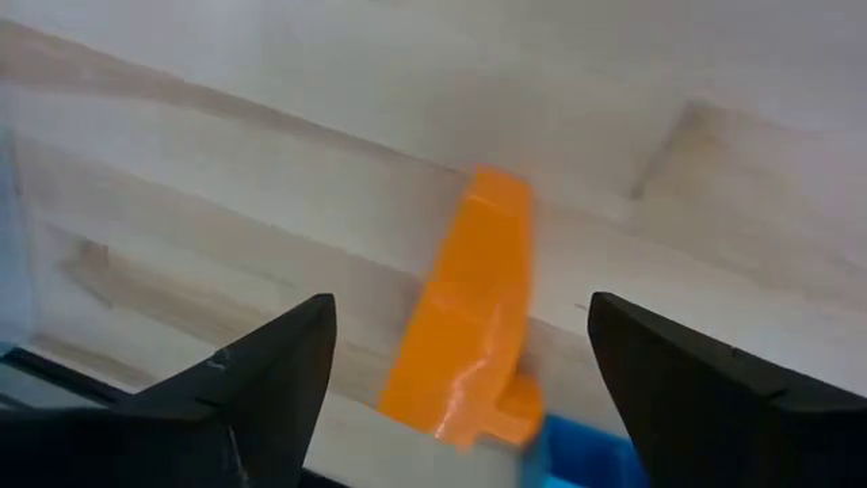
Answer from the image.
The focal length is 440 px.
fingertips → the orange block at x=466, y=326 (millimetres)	38
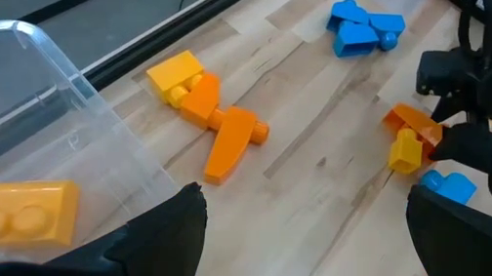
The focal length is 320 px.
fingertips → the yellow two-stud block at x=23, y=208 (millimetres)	309
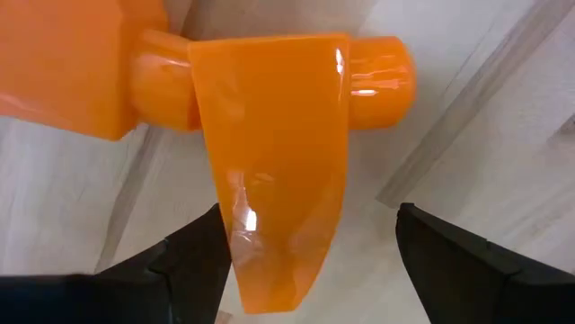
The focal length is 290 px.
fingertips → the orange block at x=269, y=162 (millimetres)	44
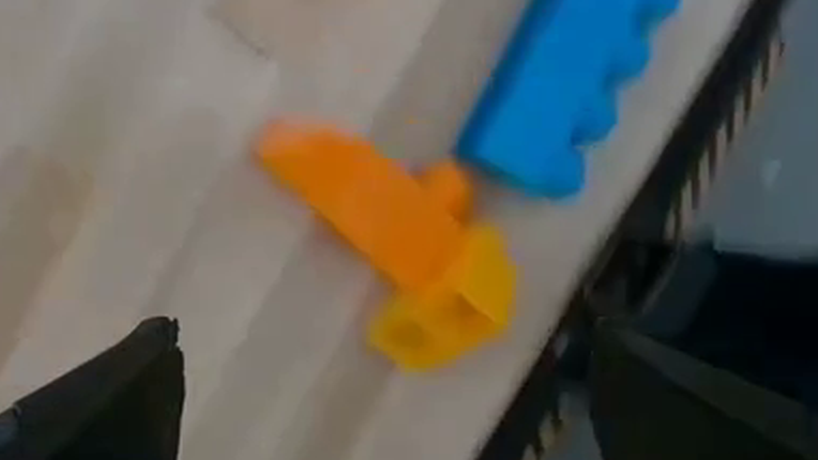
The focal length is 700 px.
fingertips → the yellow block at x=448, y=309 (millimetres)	199
